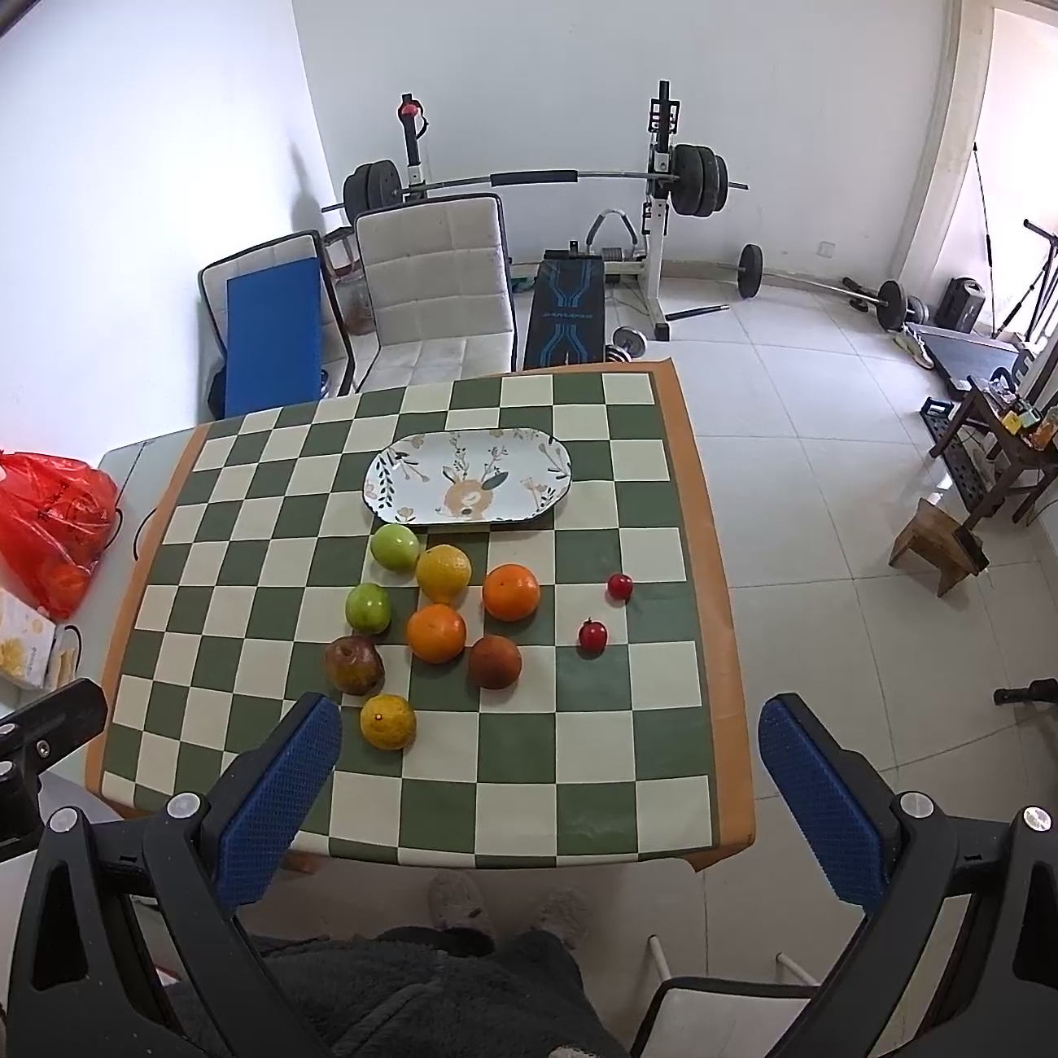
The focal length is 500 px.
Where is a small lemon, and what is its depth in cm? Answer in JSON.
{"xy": [388, 721], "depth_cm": 44.7}
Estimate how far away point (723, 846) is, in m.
0.415
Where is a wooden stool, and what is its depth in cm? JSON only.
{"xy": [930, 534], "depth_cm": 119.6}
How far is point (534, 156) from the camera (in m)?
1.709
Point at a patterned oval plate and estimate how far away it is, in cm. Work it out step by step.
Position in the image: (456, 475)
Endpoints: (365, 482), (570, 472)
Apparent size = sqrt((570 - 365)^2 + (482 - 472)^2) = 205 px
Physical size: about 27.4 cm
Distance from the camera = focal length * physical size / apparent size = 500 * 27.4 / 205 = 66.8 cm
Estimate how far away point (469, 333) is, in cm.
131.4
